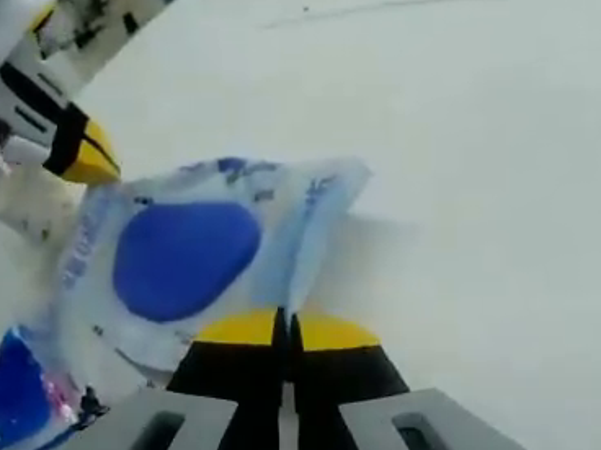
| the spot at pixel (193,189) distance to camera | 195 millimeters. |
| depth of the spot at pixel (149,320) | 161 millimeters. |
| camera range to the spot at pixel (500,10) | 222 millimeters. |
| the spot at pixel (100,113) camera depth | 434 millimeters. |
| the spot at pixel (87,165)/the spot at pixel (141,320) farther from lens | The spot at pixel (87,165). |
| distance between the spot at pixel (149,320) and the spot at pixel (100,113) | 409 millimeters. |
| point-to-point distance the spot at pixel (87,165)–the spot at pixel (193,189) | 81 millimeters. |
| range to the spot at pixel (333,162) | 162 millimeters. |
